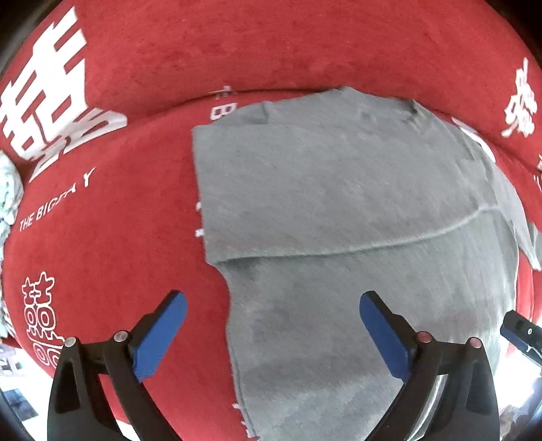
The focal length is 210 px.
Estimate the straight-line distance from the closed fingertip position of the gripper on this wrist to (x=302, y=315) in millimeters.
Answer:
48

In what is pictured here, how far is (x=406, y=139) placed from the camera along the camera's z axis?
0.208 metres

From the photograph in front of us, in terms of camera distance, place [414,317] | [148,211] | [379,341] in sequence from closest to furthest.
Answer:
1. [379,341]
2. [414,317]
3. [148,211]

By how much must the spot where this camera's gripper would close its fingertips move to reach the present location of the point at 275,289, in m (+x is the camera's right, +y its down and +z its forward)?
(0.003, 0.014, 0.031)

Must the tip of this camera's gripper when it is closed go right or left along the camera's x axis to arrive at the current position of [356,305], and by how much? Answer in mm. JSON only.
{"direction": "right", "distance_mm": 70}

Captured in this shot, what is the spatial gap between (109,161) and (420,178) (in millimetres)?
400

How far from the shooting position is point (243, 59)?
0.631 feet

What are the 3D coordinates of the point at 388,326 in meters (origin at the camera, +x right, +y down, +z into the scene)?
(0.050, 0.042, 0.071)

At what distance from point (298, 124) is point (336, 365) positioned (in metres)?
0.240

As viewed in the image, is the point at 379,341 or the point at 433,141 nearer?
the point at 379,341

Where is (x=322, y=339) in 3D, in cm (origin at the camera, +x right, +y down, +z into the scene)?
(4.1, 8.9, 14.6)

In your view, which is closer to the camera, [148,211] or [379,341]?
[379,341]

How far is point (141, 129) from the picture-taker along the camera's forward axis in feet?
0.744

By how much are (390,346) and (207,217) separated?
6.64 inches

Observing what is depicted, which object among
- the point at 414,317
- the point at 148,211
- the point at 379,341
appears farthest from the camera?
the point at 148,211

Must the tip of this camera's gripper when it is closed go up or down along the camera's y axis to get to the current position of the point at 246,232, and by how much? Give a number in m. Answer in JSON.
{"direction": "up", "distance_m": 0.031}

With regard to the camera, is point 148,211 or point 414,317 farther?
point 148,211

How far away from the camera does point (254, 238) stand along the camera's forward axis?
0.572 ft

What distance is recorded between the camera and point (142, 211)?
19.6 cm

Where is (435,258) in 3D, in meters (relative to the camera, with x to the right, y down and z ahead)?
(0.165, 0.030, 0.160)

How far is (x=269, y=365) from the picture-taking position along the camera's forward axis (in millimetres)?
142

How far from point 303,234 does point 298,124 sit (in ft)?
0.411

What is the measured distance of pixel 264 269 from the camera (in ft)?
0.546

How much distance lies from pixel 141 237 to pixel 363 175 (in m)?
0.238

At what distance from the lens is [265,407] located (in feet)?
0.427

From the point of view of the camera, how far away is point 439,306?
0.141 metres

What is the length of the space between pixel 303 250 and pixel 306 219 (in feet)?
0.091
